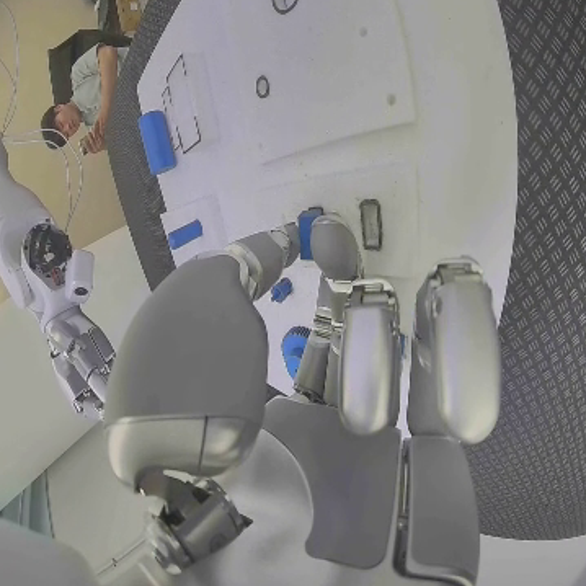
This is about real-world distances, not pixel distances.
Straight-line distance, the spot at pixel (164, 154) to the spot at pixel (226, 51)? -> Approximately 12.8 cm.
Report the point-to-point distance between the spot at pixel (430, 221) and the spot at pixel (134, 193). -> Approximately 51.4 cm.
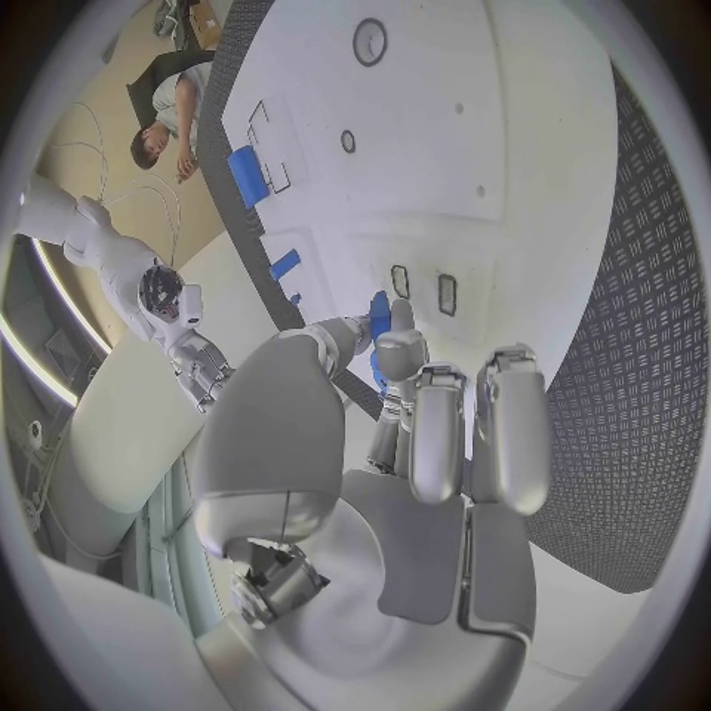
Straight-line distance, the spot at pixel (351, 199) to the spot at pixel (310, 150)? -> Approximately 5.6 cm.
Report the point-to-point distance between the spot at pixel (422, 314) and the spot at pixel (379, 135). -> Approximately 9.8 cm.
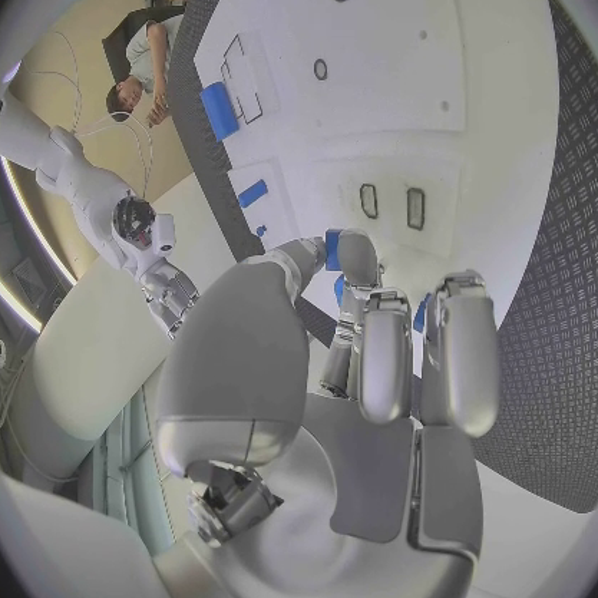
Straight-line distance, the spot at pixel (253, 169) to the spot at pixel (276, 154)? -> Approximately 4.8 cm.
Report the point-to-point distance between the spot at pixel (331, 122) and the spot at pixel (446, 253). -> Approximately 10.7 cm.
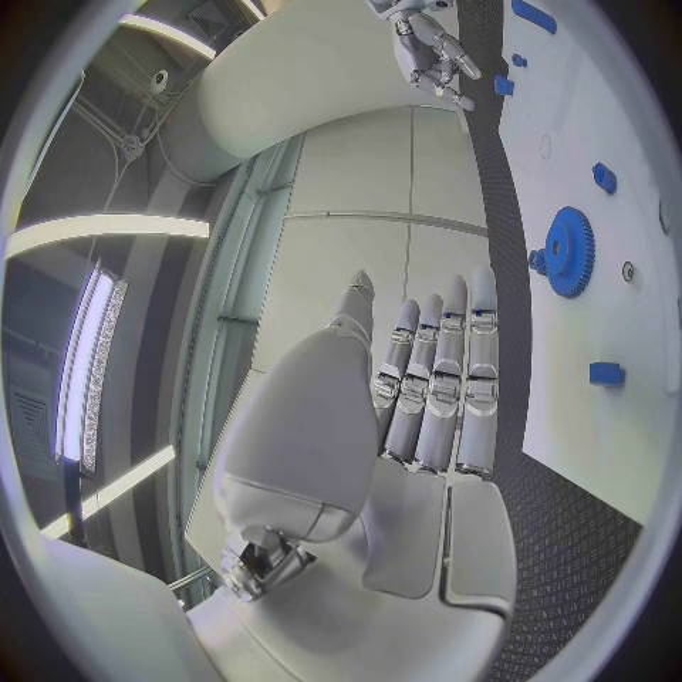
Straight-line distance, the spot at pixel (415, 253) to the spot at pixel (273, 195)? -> Approximately 195.3 cm.
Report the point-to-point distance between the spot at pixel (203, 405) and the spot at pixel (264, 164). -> Approximately 255.8 cm.
